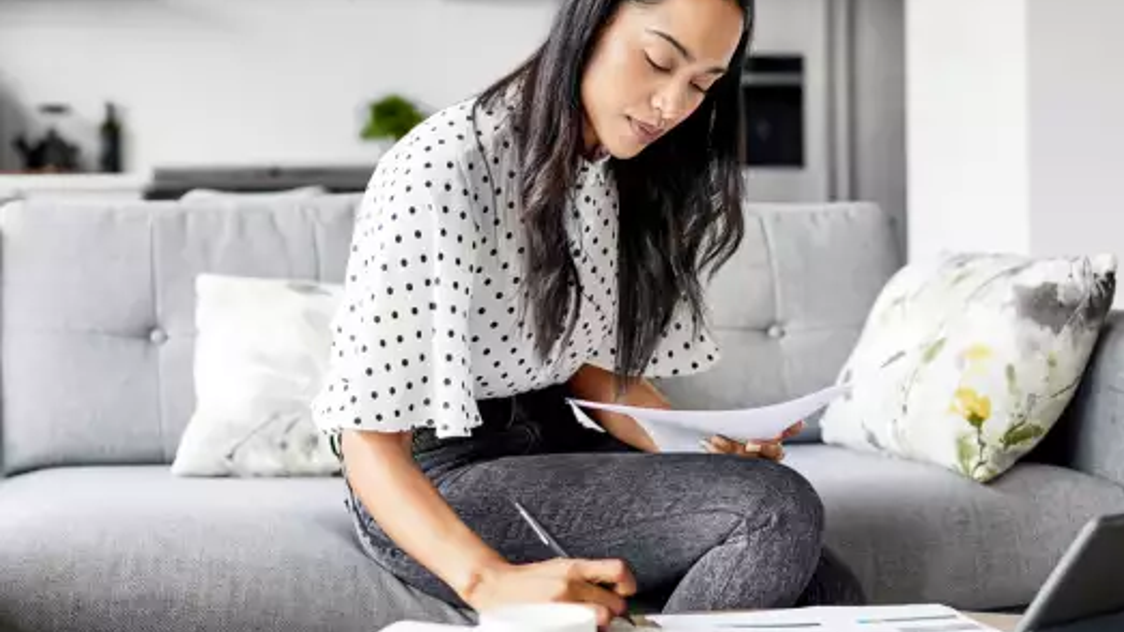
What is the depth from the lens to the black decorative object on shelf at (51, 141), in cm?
661.7
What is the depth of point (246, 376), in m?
2.539
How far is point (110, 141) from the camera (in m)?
6.691
